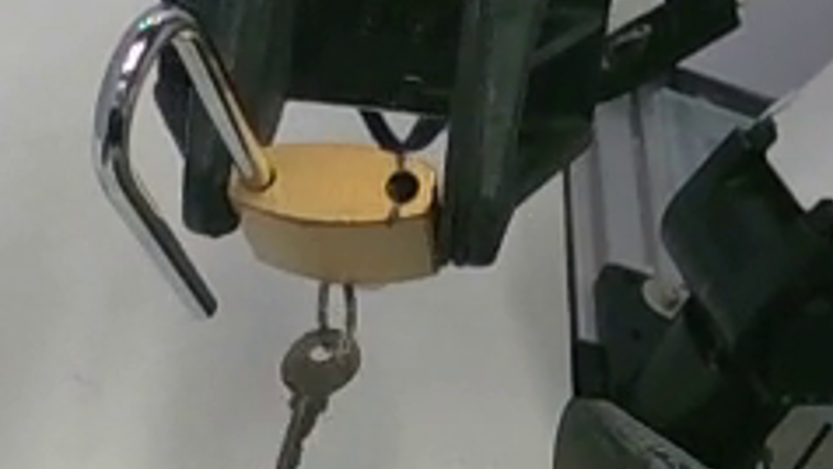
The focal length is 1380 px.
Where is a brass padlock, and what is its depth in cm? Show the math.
Pixel: (344, 211)
Edge pixels: (239, 215), (435, 215)
Size in pixels = 435 - 239 = 196 px
Physical size ≈ 2.8 cm
Depth = focal length · physical size / size in pixels = 1380 · 2.8 / 196 = 19.7 cm
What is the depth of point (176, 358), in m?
0.567
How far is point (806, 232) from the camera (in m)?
0.498
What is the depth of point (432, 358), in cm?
61.1
